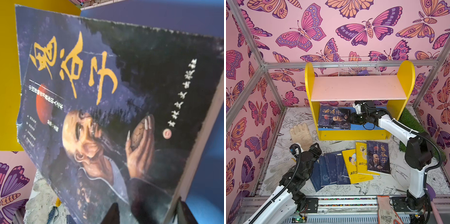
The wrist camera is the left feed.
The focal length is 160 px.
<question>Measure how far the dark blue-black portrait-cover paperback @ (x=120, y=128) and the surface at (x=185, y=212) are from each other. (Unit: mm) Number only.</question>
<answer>58</answer>
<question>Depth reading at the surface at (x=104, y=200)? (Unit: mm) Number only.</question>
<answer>113</answer>
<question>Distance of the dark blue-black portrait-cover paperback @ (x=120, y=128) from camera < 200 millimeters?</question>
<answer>Yes.</answer>
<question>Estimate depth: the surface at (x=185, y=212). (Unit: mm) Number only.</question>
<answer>74</answer>
